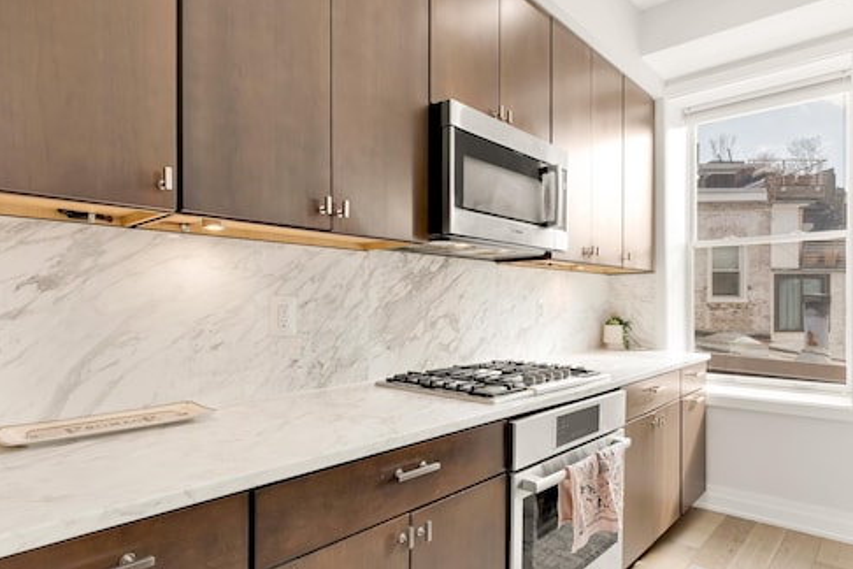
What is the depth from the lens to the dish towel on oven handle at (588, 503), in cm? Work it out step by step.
Edge pixels: (624, 440), (571, 552)
Real span across the line of sight ≈ 42.5 cm
Span in the image = √((624 − 571)² + (552 − 440)²) = 124 px
Focal length ≈ 550 px
Distance = focal length × real span / span in the image = 550 × 42.5 / 124 = 188.5 cm
